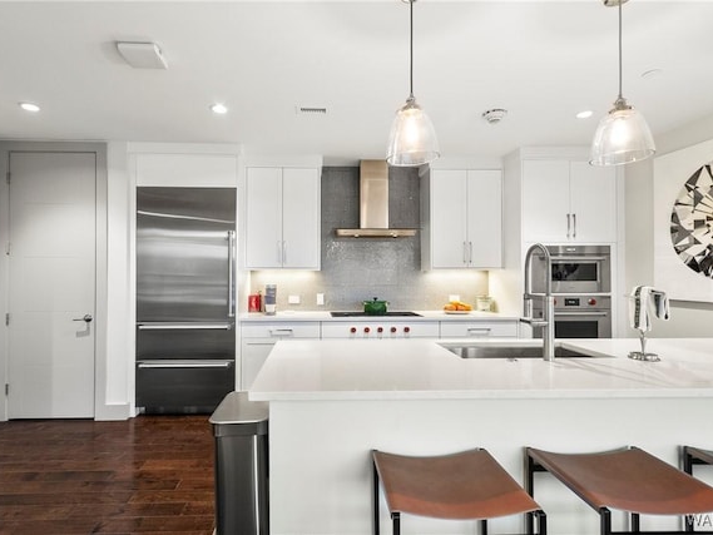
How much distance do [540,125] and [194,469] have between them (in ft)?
11.9

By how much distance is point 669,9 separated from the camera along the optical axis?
1966mm

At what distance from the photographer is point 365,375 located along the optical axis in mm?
1659

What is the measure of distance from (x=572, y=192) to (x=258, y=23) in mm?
3256

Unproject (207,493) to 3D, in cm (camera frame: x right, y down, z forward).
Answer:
(-88, 133, 249)

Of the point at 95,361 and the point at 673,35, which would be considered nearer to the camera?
the point at 673,35

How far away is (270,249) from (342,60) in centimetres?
222

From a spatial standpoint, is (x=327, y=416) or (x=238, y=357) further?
(x=238, y=357)

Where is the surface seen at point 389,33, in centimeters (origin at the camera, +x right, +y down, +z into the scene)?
(16, -115, 211)

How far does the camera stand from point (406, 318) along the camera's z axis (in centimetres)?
403

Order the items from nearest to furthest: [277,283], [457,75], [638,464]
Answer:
[638,464] → [457,75] → [277,283]

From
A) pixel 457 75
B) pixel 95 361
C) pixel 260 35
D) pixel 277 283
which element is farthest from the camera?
pixel 277 283

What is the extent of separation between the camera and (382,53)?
2.31 metres

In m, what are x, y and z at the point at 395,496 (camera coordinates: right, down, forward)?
(0.11, 0.67, 1.25)

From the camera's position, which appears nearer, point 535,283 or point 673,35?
point 673,35

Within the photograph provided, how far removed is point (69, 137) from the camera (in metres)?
3.66

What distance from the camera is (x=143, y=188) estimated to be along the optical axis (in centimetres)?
384

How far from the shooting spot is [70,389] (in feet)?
12.3

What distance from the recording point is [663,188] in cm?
354

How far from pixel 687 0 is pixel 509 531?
7.71 feet

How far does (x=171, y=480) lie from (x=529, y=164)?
3.89m

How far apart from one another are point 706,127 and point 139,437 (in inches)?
194

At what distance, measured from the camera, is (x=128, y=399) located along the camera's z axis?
3.78 metres
